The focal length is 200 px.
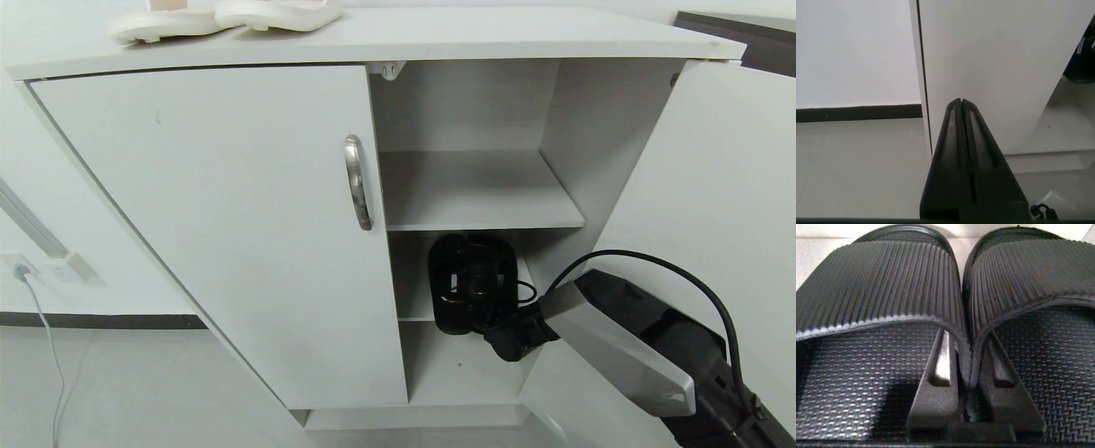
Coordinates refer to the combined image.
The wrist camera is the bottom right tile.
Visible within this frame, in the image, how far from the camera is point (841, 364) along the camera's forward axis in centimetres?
13.3

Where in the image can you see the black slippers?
(895, 298)

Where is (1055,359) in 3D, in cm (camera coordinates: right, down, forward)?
(7.7, 1.6, 14.0)

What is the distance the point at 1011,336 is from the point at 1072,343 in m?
0.046

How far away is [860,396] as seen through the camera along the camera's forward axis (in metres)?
0.127

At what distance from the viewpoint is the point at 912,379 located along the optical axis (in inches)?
5.34

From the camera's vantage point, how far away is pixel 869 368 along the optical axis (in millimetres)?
136

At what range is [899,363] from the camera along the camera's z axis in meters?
0.140

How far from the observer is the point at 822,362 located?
0.131 m

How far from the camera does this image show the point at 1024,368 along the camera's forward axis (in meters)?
0.137

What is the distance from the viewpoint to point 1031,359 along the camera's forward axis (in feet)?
0.461

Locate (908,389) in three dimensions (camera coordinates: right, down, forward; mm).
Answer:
(-24, 34, 132)
